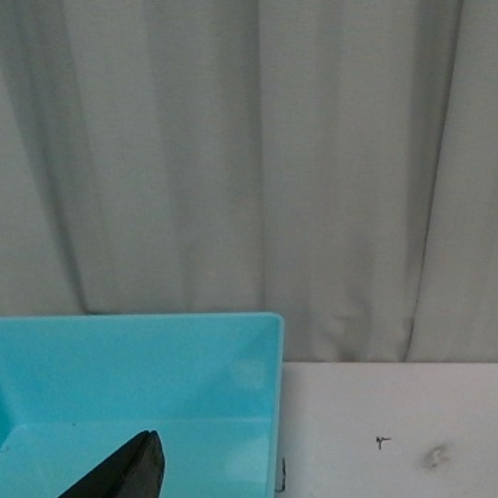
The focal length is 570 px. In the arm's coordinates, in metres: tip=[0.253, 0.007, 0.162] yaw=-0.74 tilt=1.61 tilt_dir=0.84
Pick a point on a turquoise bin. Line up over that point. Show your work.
Turquoise bin: pixel (27, 401)
Where the gripper would land: below the image
Error right in the image ≈ -0.255 m
Error up in the image ≈ 0.299 m
Image right, in the arm's axes = (cos(yaw), sin(yaw)) = (cos(-0.74), sin(-0.74)) = (0.738, -0.674)
Image up, in the arm's axes = (-sin(yaw), cos(yaw)) = (0.674, 0.738)
Move = error right * image right + error up * image up = -0.255 * (0.738, -0.674) + 0.299 * (0.674, 0.738) = (0.013, 0.393) m
Target = tip + move = (0.253, 0.007) + (0.013, 0.393) = (0.266, 0.400) m
Distance to move = sqrt(0.013^2 + 0.393^2) = 0.393 m
Lined up already (within 0.02 m)? 0.393 >= 0.02, so no
